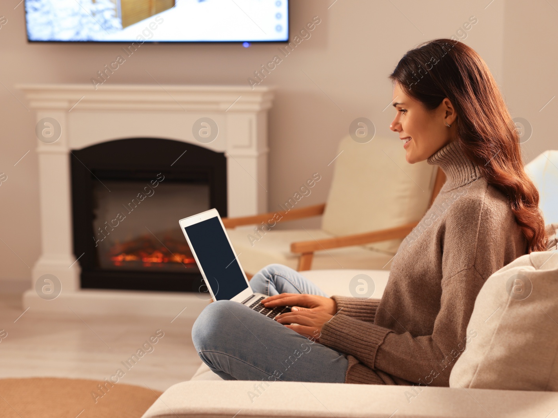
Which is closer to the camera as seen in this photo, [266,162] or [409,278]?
[409,278]

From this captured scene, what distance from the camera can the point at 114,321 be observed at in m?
2.98

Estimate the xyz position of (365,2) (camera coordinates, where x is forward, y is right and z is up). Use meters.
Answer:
(3.04, 0.47, 1.12)

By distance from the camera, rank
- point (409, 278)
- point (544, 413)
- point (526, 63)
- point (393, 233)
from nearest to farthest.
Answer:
point (544, 413), point (409, 278), point (393, 233), point (526, 63)

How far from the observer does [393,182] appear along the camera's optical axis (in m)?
2.62

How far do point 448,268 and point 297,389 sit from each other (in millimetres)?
370

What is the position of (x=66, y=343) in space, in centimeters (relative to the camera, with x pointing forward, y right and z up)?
(265, -100, -64)

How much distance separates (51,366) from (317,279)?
1276 millimetres

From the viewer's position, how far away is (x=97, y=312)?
3.10 metres

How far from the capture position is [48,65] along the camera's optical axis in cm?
328

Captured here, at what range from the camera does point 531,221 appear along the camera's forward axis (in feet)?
3.54

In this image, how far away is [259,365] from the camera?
43.1 inches

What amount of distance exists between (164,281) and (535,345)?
2.54m

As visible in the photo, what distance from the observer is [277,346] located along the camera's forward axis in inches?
43.4

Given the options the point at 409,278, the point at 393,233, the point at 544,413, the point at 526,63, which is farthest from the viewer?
the point at 526,63

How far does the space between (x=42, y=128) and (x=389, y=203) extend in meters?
1.92

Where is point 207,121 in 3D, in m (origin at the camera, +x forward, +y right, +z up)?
(2.97, -0.38, 0.46)

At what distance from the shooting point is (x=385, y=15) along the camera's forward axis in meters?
3.03

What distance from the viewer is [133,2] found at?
10.1 feet

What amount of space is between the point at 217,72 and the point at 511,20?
159cm

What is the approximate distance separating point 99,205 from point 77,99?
24.2 inches

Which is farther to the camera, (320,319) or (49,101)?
(49,101)
